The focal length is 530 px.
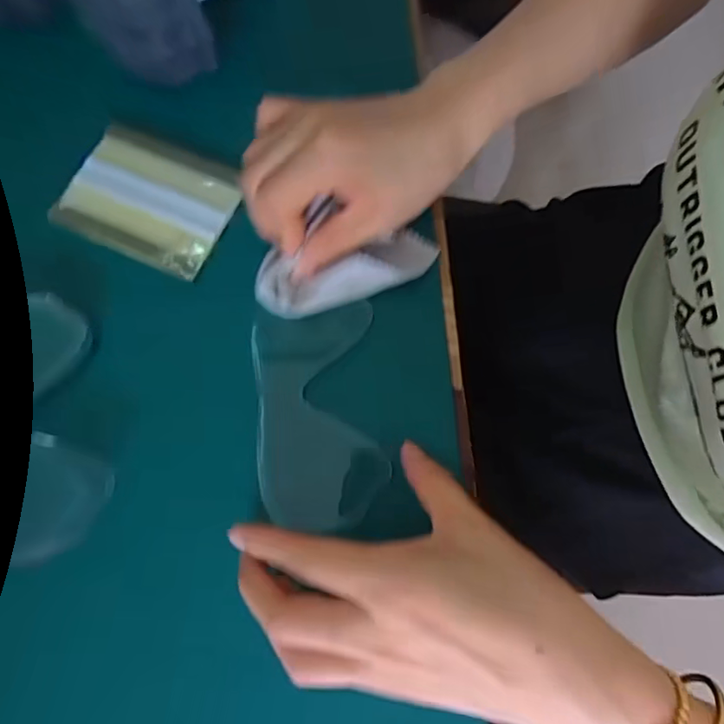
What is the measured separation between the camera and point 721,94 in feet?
0.665

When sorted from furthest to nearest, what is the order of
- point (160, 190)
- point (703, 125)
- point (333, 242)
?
1. point (160, 190)
2. point (333, 242)
3. point (703, 125)

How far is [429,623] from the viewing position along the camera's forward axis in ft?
0.647

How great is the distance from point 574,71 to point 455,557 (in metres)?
0.278

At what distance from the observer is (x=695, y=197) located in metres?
0.208

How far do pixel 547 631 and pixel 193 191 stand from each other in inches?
11.66

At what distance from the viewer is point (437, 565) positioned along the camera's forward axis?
0.208 m

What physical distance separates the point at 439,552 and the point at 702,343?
13.4cm

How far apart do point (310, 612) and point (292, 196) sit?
191 mm

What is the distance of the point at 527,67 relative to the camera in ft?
0.954

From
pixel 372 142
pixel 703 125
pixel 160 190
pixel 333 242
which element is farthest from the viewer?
pixel 160 190

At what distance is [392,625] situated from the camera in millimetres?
200

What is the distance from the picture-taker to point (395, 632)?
7.90 inches

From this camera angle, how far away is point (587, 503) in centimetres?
35.5

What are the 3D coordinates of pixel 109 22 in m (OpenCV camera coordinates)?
(-0.149, -0.201, 0.313)

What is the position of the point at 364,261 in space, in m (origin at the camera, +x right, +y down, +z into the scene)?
(0.001, -0.056, 0.292)

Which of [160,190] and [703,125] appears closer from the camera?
[703,125]

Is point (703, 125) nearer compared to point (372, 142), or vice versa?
point (703, 125)

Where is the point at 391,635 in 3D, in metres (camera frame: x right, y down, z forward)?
(0.011, 0.104, 0.201)

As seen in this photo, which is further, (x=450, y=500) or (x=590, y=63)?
(x=590, y=63)

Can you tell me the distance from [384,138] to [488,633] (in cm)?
22.2

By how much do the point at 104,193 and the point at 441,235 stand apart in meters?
0.205

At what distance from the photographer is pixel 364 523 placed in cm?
26.5
